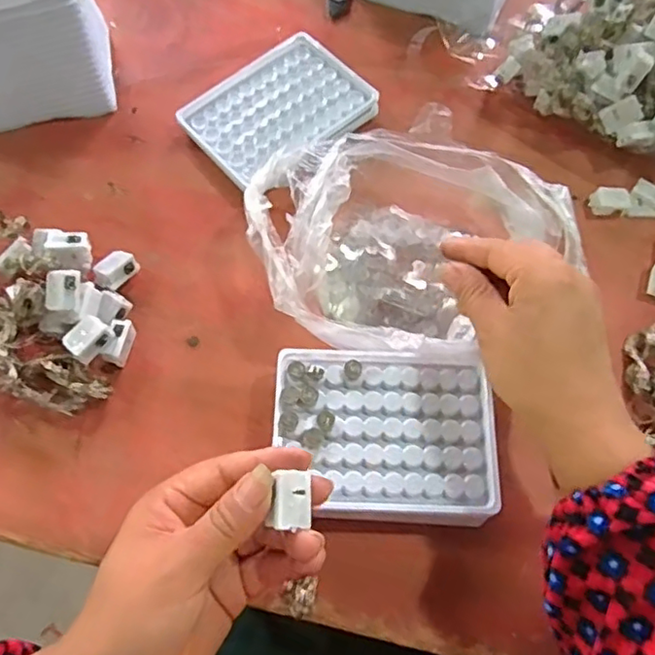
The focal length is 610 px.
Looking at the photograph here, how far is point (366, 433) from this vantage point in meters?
0.358

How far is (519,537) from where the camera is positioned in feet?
1.195

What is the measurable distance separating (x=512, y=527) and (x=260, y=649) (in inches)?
8.02

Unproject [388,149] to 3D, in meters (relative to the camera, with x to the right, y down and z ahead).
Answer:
(0.042, -0.122, 0.414)

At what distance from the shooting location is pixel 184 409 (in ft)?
1.284

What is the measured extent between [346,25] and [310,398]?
1.145 feet

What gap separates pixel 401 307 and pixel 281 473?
0.175 meters

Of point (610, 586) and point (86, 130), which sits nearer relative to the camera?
point (610, 586)

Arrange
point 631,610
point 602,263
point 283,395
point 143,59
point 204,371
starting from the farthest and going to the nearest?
point 143,59 > point 602,263 > point 204,371 > point 283,395 > point 631,610

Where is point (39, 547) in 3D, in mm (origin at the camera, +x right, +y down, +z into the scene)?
(-170, 130, 358)

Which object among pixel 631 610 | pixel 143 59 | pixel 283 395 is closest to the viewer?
pixel 631 610

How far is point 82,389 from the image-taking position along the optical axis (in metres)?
0.379

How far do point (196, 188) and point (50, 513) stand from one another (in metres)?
0.249

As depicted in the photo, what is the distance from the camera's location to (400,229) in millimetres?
445

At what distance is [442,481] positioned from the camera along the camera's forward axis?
0.349m

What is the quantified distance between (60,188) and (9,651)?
0.313 m

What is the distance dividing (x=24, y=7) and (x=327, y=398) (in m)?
0.327

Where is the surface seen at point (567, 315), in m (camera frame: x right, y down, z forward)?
(0.120, -0.006, 0.302)

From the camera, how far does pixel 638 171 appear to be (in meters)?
0.471

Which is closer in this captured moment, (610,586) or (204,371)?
(610,586)

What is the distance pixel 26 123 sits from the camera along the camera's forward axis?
1.549 feet

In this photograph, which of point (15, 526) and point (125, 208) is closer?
point (15, 526)

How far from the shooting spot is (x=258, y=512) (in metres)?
0.280
